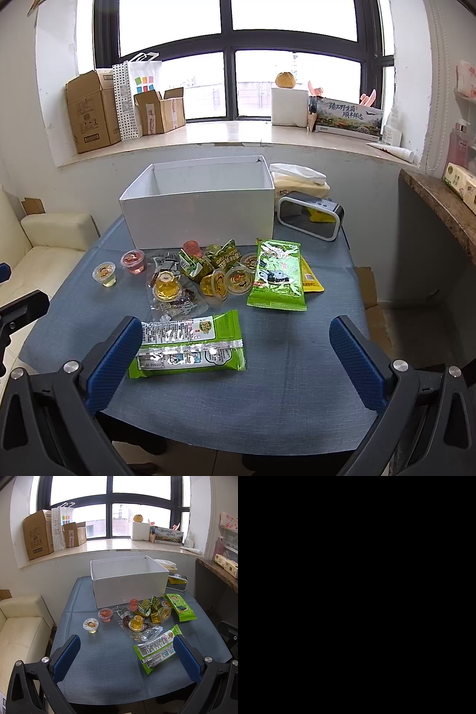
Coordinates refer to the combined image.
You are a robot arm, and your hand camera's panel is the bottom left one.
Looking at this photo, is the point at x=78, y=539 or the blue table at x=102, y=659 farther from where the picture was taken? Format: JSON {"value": "point at x=78, y=539"}
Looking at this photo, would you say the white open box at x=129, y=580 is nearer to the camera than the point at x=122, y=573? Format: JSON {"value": true}
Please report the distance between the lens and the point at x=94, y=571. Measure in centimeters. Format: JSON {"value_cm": 53.3}
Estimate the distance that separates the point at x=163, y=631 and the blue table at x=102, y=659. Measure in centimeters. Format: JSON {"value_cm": 19.9}
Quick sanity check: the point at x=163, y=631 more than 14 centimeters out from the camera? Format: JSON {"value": true}
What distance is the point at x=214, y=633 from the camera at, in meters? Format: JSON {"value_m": 0.279}
